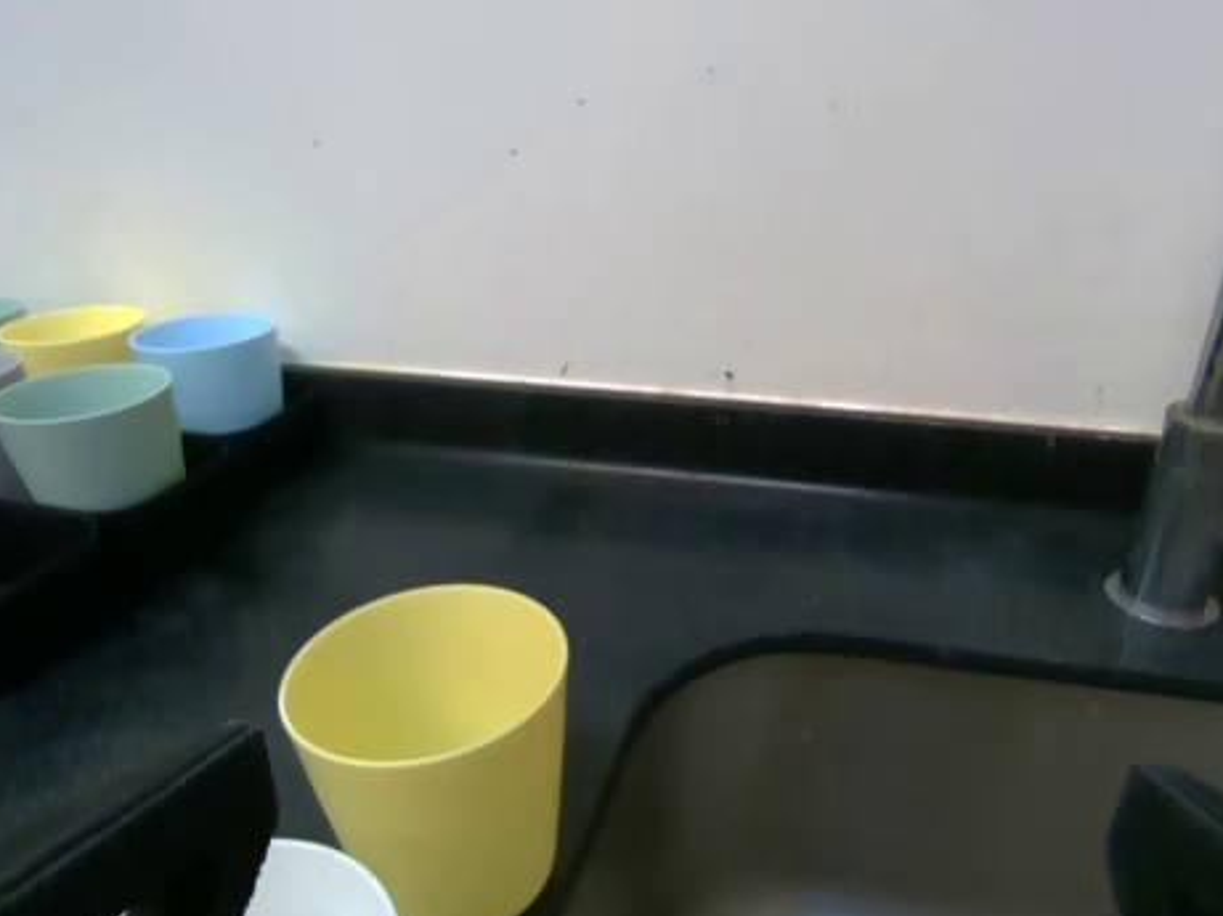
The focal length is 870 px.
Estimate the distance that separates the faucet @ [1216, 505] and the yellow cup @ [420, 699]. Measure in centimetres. 32.4 cm.
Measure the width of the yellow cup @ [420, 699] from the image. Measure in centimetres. 6.9 cm.
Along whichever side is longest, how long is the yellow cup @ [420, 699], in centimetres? 10.1 cm.
